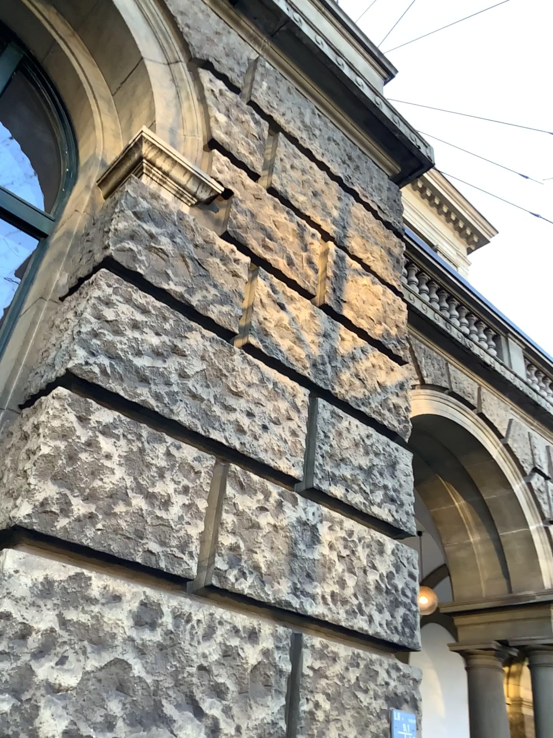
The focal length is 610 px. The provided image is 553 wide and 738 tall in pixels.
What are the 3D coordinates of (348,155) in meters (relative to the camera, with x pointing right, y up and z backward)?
(0.48, 1.34, -3.99)

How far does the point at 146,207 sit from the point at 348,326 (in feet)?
4.10

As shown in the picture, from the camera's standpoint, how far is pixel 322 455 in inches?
106

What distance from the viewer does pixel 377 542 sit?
273 centimetres

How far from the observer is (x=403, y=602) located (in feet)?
8.85

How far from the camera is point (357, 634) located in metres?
2.47

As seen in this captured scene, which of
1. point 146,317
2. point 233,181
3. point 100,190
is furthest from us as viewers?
point 233,181

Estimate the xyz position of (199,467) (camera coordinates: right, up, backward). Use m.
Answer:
(-0.27, -0.38, -2.19)

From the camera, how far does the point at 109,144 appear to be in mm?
3006

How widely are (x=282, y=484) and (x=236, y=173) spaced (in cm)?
157

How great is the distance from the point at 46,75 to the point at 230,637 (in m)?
2.86

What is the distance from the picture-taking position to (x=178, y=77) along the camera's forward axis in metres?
3.05

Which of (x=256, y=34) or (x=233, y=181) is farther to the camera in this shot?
(x=256, y=34)

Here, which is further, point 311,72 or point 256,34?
point 311,72

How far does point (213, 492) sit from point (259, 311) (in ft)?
3.02

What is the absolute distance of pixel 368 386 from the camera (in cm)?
315

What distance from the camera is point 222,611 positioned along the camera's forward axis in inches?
79.4

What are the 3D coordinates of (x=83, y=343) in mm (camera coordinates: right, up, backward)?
(-656, 63, -2090)

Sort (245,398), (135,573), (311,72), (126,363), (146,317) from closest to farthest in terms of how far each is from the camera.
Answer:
(135,573) → (126,363) → (146,317) → (245,398) → (311,72)

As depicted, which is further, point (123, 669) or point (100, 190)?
point (100, 190)

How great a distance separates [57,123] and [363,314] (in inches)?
75.2

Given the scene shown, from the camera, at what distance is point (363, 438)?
2.94 metres

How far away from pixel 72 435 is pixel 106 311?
49cm
